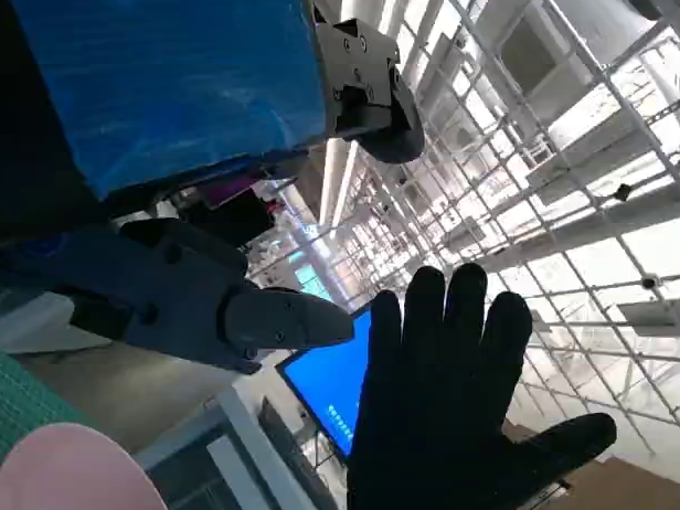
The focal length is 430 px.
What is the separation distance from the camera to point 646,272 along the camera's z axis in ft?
8.62

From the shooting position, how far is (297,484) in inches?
42.41

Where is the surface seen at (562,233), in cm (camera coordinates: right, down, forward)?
(156.4, -15.1, 304.4)

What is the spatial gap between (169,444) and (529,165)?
2857 millimetres

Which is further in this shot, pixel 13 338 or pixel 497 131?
pixel 497 131

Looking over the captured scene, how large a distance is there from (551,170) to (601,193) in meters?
0.36

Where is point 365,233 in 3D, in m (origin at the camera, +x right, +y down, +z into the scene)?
(0.295, -0.244, 4.962)

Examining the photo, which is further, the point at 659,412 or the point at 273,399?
the point at 659,412

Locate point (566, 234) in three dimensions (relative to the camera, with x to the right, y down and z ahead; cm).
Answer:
(157.2, -14.1, 299.9)

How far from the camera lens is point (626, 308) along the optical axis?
2.91 metres

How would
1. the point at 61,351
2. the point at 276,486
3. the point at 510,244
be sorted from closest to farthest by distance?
the point at 276,486 < the point at 61,351 < the point at 510,244

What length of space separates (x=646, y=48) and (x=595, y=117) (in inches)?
17.37

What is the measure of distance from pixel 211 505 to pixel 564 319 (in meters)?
3.34

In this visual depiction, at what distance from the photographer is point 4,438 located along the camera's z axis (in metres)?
0.38

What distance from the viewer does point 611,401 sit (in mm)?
3604

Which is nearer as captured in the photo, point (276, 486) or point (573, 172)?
point (276, 486)

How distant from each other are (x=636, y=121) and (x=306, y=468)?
2.23 meters

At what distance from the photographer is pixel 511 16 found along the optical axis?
8.207 ft

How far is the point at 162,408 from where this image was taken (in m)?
2.10

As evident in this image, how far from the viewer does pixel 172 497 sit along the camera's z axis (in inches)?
44.26

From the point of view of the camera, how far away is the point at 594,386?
3725 mm

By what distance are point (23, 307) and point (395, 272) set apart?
13.758 feet

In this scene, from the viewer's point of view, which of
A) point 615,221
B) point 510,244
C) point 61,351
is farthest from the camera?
point 510,244
